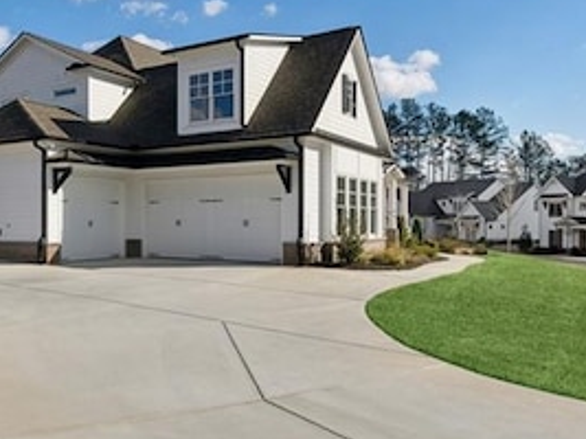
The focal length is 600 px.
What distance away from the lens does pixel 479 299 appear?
37.7ft

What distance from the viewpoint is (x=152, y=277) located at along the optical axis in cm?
1359

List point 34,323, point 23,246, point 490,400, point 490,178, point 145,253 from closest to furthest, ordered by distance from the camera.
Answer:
point 490,400 < point 34,323 < point 23,246 < point 145,253 < point 490,178

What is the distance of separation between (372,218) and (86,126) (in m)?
10.5

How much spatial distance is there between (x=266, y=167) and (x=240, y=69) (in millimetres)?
3265

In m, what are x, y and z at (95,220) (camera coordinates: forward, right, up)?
(18.13, -6.27, -0.02)

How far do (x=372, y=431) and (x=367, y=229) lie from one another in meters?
16.7

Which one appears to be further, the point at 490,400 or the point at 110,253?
the point at 110,253

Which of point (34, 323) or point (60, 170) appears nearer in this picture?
point (34, 323)

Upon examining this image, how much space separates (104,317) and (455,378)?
496cm

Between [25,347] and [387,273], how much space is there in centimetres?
1056

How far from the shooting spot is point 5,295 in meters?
10.3

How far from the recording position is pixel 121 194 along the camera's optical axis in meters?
19.4

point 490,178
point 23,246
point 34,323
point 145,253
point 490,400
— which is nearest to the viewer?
point 490,400

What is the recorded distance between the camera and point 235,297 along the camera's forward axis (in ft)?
36.8

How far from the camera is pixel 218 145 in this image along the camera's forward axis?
18.4 m

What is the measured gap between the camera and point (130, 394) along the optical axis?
5.60 meters

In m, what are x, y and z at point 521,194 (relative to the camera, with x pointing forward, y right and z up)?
(66.51, 22.02, 2.54)

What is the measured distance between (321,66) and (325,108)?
5.47 ft

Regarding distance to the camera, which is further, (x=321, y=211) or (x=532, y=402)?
(x=321, y=211)

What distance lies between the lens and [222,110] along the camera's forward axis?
1870cm

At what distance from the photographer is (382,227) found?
77.6ft

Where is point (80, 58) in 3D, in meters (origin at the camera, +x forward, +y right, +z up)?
(20.05, -7.49, 5.68)
